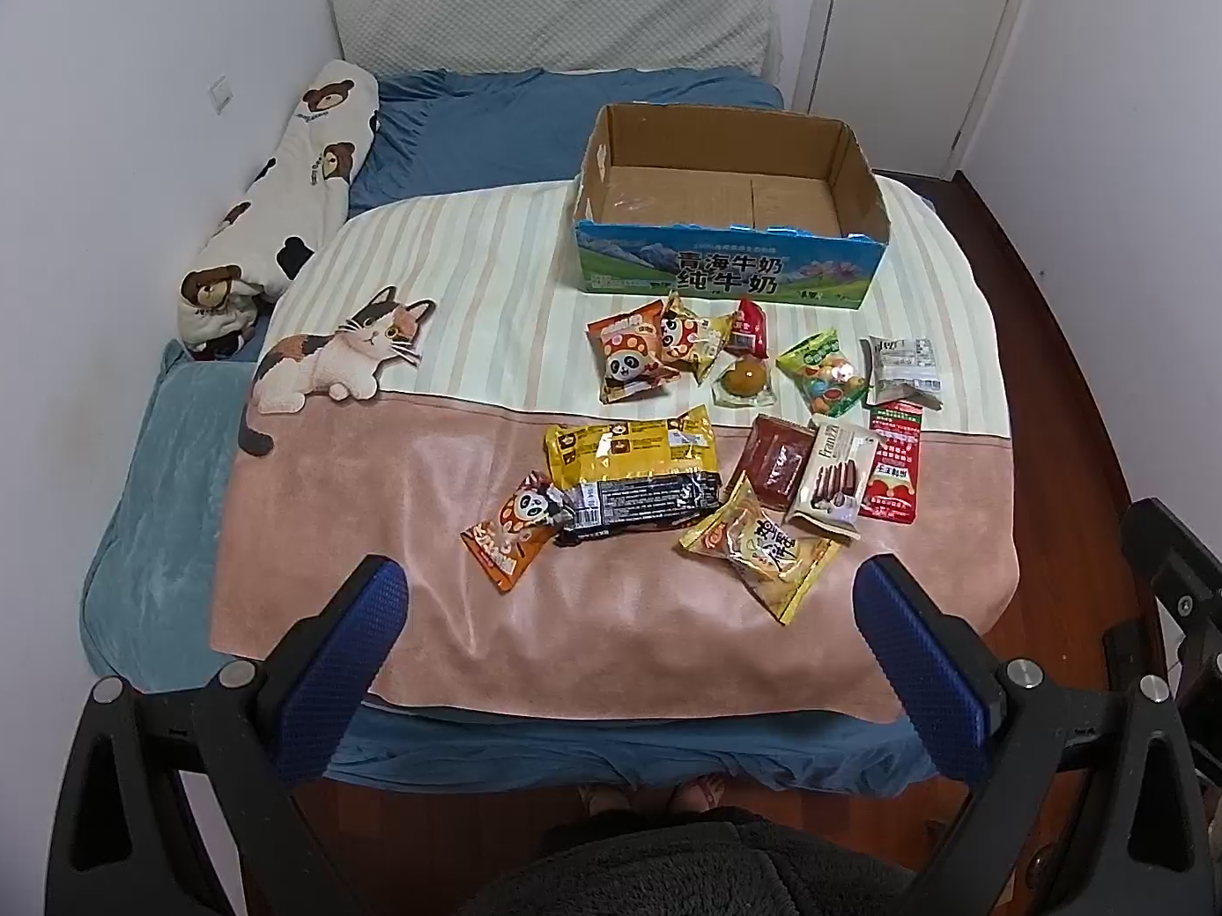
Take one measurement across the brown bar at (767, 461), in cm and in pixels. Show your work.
Real span ≈ 6.0 cm
Edges: (742, 452), (802, 474)
Apparent span = √((802 − 742)² + (474 − 452)²) = 64 px
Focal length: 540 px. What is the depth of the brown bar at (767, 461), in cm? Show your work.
Depth = focal length × real span ÷ apparent span = 540 × 6.0 ÷ 64 = 50.6 cm
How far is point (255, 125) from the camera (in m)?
1.046
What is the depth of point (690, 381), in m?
0.538
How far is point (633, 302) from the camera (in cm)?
59.3
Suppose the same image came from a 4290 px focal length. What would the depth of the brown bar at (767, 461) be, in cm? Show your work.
Depth = focal length × real span ÷ apparent span = 4290 × 6.0 ÷ 64 = 402.2 cm
